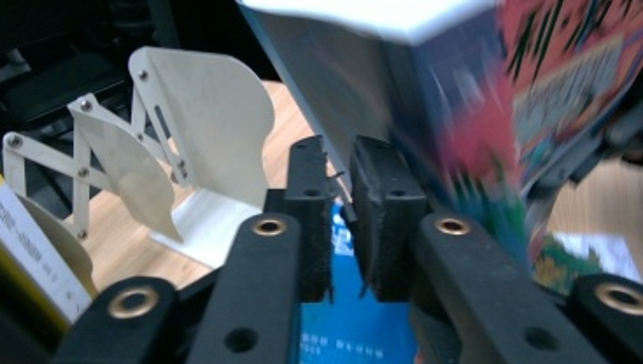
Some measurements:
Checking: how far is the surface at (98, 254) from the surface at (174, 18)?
about 118.5cm
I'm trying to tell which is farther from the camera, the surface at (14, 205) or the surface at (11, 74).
the surface at (11, 74)
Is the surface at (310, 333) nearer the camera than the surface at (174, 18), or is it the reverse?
the surface at (310, 333)
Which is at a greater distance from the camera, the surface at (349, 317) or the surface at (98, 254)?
the surface at (98, 254)
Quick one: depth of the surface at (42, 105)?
about 121.4cm
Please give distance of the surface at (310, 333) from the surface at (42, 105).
about 135.9cm
